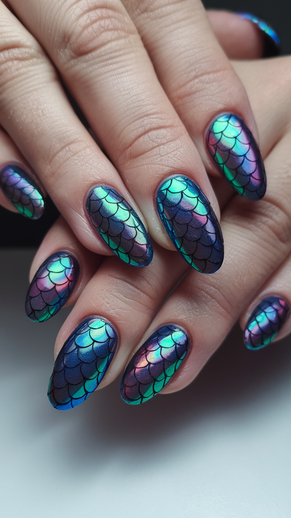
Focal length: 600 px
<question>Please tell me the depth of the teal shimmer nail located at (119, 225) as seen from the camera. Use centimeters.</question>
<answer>11.4 centimeters from the camera.</answer>
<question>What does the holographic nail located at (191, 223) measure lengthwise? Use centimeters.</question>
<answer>Estimated 2.0 centimeters.</answer>
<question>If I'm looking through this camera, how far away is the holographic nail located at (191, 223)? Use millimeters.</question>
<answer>About 113 millimeters from the camera.</answer>
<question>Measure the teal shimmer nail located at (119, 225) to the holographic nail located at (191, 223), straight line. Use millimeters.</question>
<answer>Roughly 14 millimeters in a straight line.</answer>
